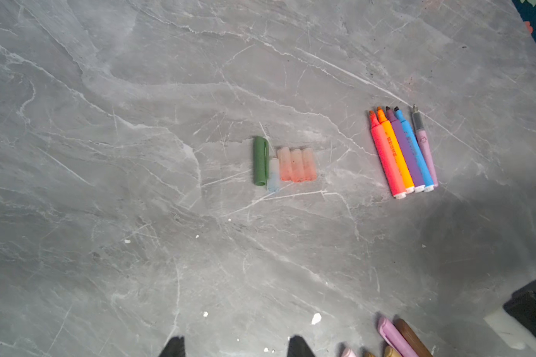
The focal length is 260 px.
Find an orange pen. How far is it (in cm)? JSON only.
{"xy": [383, 120], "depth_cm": 36.9}
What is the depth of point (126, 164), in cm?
28.4
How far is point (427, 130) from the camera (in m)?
0.397
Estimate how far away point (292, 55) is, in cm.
37.9
